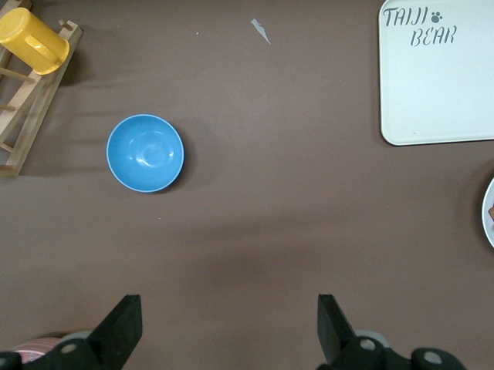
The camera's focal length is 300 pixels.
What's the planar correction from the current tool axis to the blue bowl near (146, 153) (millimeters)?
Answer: 181 to the left / 93 up
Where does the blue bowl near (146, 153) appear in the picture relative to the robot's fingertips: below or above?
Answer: above
